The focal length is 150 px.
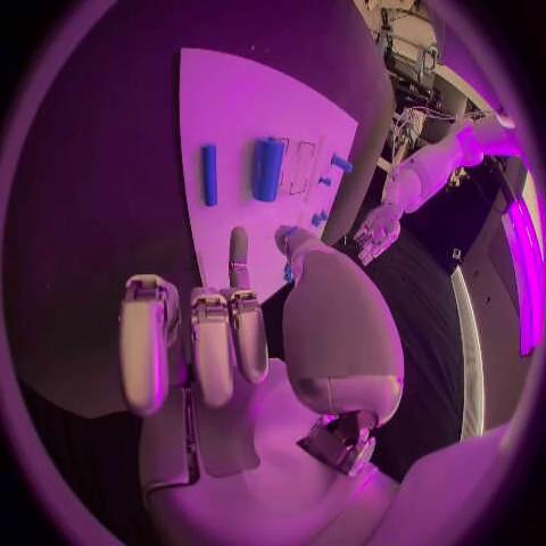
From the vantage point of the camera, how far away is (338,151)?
27.6 centimetres

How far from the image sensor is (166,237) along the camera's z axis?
0.139 metres

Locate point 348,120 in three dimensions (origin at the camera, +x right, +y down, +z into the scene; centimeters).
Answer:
(17.1, -26.3, 24.4)

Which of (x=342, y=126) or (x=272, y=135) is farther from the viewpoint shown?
(x=342, y=126)

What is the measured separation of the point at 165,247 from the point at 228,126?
121 mm

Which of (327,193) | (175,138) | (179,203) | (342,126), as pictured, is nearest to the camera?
(175,138)

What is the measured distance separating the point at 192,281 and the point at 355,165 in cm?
49.6

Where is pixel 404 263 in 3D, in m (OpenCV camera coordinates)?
(1.491, -0.074, 1.311)

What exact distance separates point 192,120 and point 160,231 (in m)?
0.091

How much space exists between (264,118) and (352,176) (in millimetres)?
391

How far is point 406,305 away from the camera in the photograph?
99.4 cm

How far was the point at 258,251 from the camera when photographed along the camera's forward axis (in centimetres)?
27.7

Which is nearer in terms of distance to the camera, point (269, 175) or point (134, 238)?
point (134, 238)

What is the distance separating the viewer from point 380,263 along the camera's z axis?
1.215 m

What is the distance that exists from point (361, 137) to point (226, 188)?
0.408 m

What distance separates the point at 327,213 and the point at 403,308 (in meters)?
1.157

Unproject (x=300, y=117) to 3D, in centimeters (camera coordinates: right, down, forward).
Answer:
(4.4, -17.5, 17.3)

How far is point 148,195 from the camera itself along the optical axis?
0.347ft

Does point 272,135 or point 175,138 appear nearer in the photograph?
point 175,138

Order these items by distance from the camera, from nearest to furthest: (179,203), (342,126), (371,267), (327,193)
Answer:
(179,203)
(342,126)
(327,193)
(371,267)

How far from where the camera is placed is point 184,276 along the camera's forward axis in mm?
181

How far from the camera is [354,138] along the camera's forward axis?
0.300m

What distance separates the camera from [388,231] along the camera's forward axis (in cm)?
33.1
